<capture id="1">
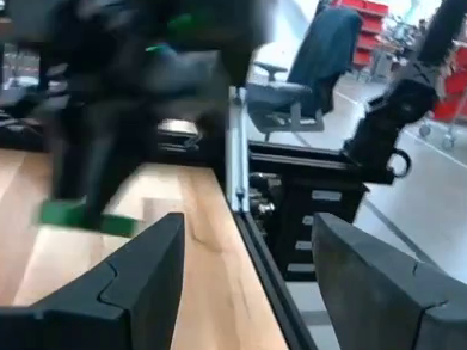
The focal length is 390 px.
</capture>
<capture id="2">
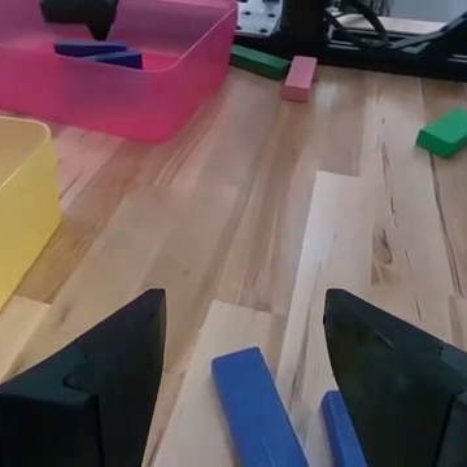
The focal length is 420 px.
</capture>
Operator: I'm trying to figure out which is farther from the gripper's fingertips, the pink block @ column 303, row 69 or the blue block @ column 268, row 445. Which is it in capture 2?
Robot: the pink block
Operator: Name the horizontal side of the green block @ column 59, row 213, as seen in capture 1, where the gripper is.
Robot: right
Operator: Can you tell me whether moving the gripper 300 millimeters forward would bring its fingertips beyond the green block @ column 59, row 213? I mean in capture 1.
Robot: yep
